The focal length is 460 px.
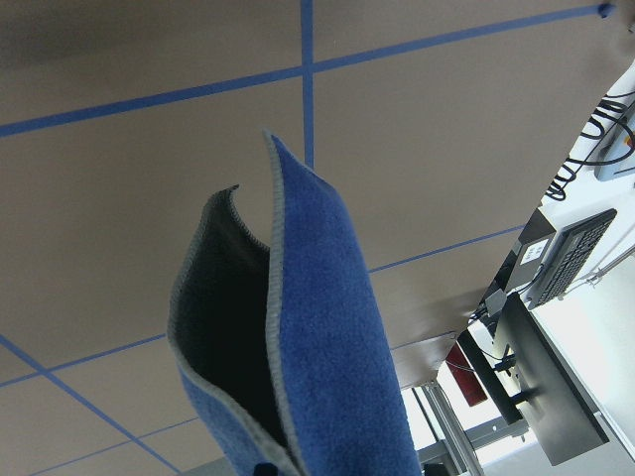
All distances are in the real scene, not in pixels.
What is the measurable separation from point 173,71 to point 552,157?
54.5 cm

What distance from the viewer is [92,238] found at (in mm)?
483

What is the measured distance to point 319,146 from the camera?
0.490 m

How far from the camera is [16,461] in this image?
85.9cm

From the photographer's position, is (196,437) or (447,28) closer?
(447,28)

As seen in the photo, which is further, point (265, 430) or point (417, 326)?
point (417, 326)

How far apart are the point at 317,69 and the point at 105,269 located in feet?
1.067

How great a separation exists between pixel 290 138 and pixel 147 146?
0.450 feet

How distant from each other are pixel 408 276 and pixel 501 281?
0.437 m

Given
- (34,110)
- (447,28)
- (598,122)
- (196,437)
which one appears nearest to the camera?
(34,110)

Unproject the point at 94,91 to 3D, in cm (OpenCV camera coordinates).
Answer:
(-17.4, -11.6, 36.0)

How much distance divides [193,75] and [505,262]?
0.907m

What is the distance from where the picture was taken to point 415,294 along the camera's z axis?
2.909 ft

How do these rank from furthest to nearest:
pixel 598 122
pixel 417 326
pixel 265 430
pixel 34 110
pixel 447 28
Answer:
pixel 417 326, pixel 598 122, pixel 447 28, pixel 34 110, pixel 265 430

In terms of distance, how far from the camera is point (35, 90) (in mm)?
343

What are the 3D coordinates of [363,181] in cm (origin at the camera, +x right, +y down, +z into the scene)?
(5.6, -7.2, 56.5)

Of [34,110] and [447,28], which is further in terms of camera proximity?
[447,28]

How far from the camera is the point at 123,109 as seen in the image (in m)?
0.380

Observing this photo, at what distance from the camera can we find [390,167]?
560 millimetres

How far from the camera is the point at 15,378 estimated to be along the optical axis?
637 mm

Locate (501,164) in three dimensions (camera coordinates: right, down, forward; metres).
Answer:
(0.253, -0.106, 0.638)

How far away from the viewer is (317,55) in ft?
1.322

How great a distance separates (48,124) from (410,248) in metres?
0.528
